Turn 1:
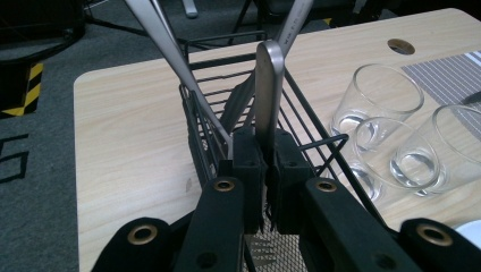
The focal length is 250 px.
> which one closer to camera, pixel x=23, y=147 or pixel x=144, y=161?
pixel x=144, y=161
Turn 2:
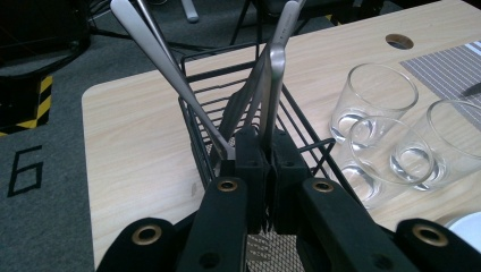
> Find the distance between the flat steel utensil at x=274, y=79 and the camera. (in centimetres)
7.7cm
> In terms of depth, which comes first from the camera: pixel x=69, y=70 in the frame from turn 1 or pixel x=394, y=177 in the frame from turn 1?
pixel x=394, y=177 in the frame from turn 1
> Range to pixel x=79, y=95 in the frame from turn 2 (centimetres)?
121.1cm
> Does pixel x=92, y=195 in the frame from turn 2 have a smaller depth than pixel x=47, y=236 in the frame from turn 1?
yep
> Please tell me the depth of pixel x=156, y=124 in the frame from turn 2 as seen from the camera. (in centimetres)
33.4cm
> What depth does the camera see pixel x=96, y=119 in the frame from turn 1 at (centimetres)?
31.0cm
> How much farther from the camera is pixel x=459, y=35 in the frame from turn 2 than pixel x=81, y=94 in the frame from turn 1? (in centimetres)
13.8cm
